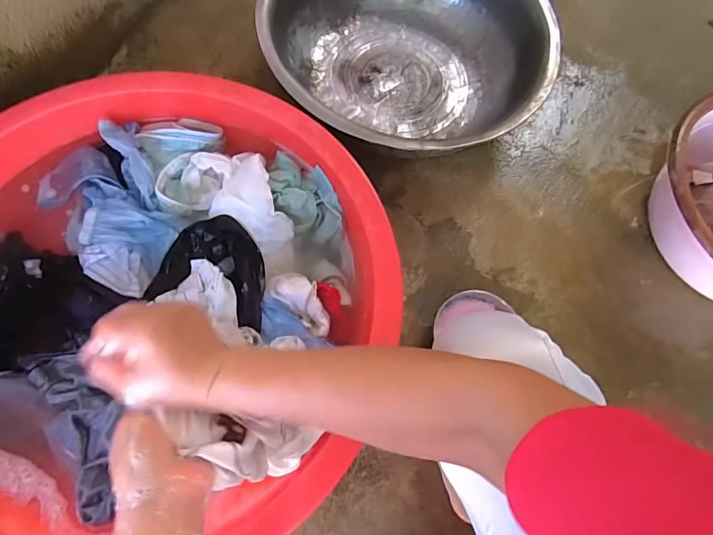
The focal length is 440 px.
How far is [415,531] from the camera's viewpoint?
2.143 feet

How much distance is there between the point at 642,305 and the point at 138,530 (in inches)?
31.03

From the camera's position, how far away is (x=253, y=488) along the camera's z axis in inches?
21.23

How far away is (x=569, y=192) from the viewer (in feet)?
2.721

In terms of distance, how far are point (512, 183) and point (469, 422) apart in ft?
2.156

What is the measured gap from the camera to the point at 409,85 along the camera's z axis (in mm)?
884

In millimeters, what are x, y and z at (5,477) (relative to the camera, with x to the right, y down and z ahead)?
(-412, 244, 534)

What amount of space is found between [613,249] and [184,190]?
0.740 meters

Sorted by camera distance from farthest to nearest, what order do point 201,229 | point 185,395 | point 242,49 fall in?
point 242,49 → point 201,229 → point 185,395

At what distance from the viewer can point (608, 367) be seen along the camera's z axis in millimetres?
753

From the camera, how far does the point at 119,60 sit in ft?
2.759

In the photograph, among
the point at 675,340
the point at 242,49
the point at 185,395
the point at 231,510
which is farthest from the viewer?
the point at 242,49

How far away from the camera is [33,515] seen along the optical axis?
0.522 metres

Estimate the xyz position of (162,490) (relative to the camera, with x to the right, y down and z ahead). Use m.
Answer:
(-0.129, 0.146, 0.304)

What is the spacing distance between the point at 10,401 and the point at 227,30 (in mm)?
752

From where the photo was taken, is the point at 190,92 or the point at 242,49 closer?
the point at 190,92

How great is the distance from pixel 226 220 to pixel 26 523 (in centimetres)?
42.0

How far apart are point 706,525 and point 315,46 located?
3.046ft

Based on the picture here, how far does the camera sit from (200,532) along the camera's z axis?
307 millimetres

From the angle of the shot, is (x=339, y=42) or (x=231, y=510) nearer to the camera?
(x=231, y=510)

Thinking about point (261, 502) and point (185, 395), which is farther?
point (261, 502)

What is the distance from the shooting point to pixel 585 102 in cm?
88.6

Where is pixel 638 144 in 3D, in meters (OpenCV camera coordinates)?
(0.546, -0.243, 0.850)
